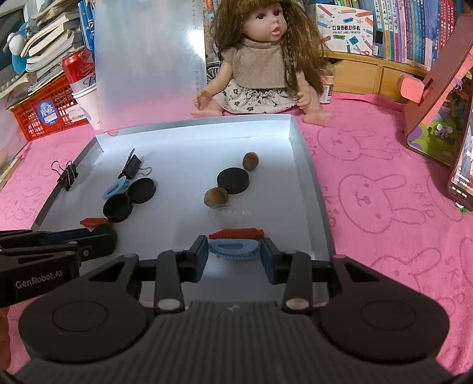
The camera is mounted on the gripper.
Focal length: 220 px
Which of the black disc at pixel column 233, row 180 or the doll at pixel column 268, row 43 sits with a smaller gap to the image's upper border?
the doll
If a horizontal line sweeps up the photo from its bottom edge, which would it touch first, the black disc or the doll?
the black disc
